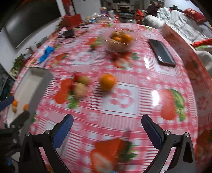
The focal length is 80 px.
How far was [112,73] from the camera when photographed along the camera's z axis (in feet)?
0.630

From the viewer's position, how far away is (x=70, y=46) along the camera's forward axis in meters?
0.297

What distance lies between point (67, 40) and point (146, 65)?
42.3 cm

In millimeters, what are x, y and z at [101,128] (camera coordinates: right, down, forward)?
(-10, 66, 135)

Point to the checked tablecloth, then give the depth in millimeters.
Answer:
(132, 119), 136 millimeters

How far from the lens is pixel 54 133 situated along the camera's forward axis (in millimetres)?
60

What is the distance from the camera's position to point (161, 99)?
0.147m

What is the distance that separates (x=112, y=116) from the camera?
0.144 meters

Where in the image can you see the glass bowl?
(119,42)

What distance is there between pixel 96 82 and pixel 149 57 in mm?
178

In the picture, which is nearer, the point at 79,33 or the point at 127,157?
the point at 127,157

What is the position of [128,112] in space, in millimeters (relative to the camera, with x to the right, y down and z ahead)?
(40, 39, 144)

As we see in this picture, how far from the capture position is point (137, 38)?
11.09 inches

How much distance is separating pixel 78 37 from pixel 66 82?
0.298 meters

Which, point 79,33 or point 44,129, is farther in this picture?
point 79,33

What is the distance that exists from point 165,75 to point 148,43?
0.165m

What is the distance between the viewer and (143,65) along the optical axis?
198mm

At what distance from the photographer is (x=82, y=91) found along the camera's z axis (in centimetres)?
15.4

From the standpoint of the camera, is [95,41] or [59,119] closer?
[59,119]
